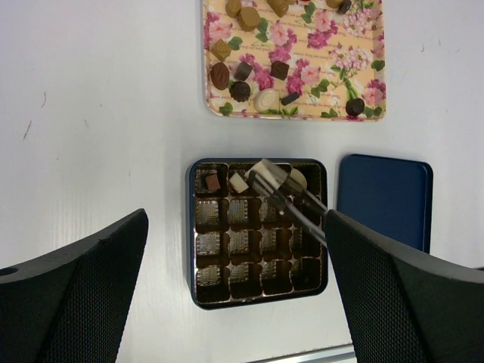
After a pan to centre the blue lid that stops halfway, on which side of centre does the blue lid remain, left or right?
Answer: right
Seen from the wrist camera, should the robot steer its gripper right or left to approach the blue lid?
Answer: right
